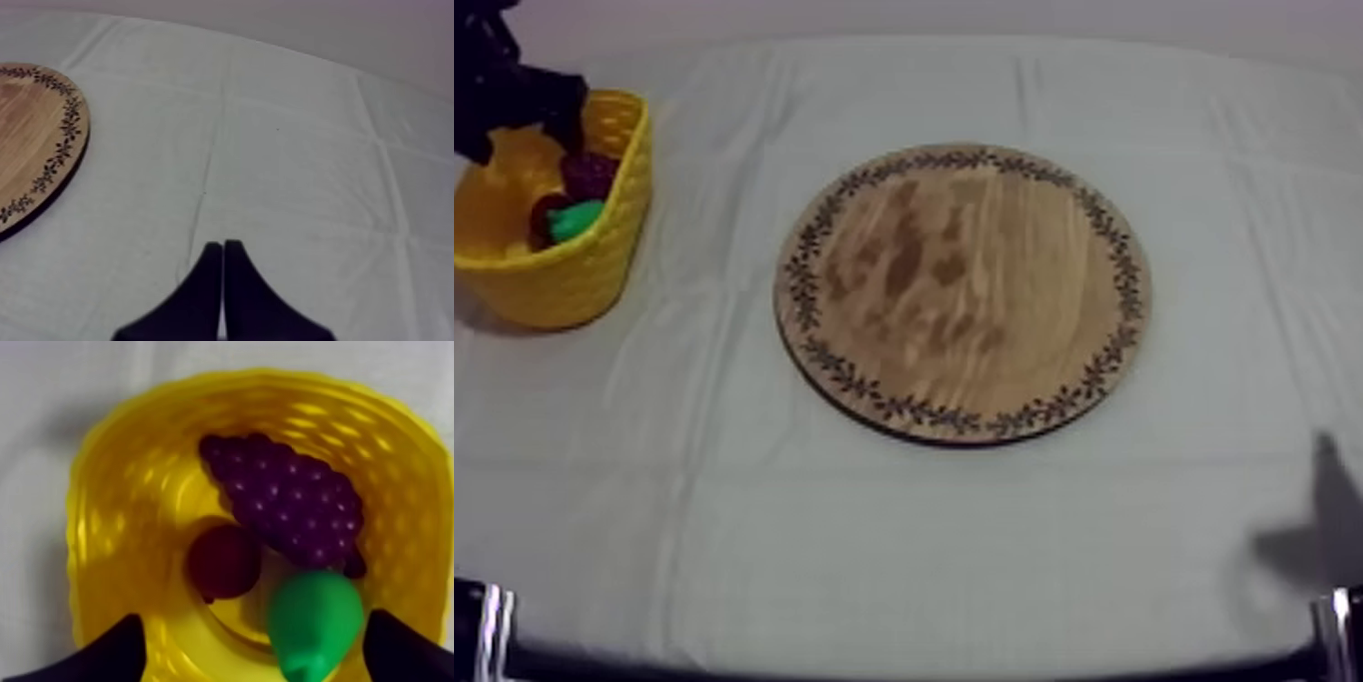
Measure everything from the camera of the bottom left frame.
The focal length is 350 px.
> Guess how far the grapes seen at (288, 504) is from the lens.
I'd estimate 21.9cm.
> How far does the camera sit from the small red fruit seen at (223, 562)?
Somewhere near 23.4cm.
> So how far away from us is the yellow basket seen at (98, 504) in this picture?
About 18.1cm.
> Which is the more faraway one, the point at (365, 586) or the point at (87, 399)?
The point at (87, 399) is farther.
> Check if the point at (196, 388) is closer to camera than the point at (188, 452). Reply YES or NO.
YES.
